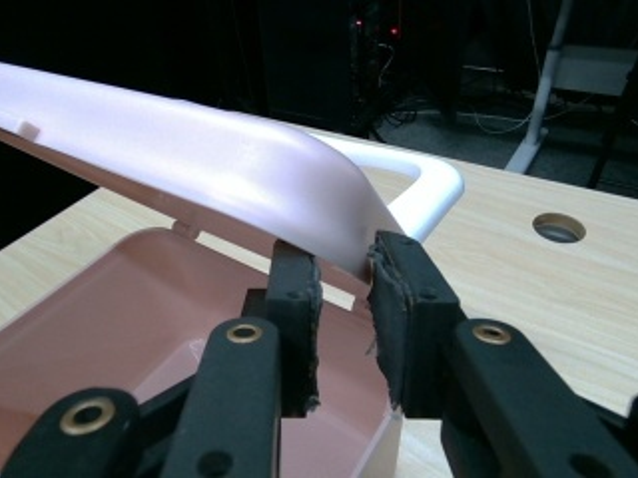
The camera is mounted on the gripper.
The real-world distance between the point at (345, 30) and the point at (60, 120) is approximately 152 centimeters.
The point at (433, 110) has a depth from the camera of 203 centimeters.
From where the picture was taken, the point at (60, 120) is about 12 centimeters away.
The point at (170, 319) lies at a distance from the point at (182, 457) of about 33 centimeters.
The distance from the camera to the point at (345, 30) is 147 centimeters.
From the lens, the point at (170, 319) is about 36 centimeters away.
